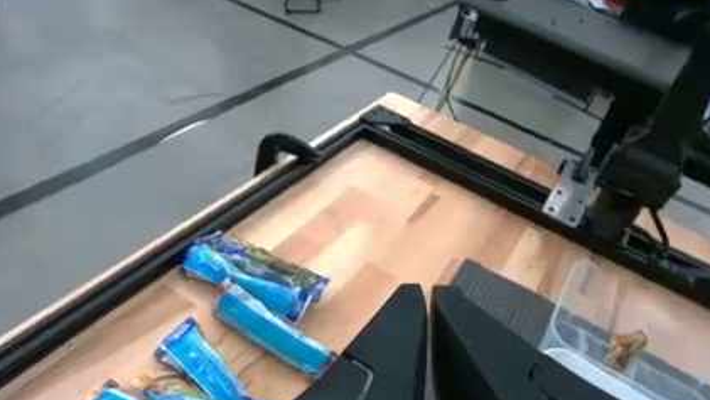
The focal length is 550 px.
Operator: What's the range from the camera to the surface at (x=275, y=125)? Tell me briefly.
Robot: Along the camera's viewing axis, the surface at (x=275, y=125) is 94.7in out.
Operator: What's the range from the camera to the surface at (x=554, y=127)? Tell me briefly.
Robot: Along the camera's viewing axis, the surface at (x=554, y=127) is 118.5in out.
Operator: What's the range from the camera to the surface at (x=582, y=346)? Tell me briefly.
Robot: Along the camera's viewing axis, the surface at (x=582, y=346) is 22.3in out.
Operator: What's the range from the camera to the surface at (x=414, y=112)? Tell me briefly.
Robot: Along the camera's viewing axis, the surface at (x=414, y=112) is 35.6in out.
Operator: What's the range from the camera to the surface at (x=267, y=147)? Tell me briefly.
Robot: Along the camera's viewing axis, the surface at (x=267, y=147) is 28.0in out.
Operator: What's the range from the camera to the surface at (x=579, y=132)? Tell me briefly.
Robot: Along the camera's viewing axis, the surface at (x=579, y=132) is 119.5in out.
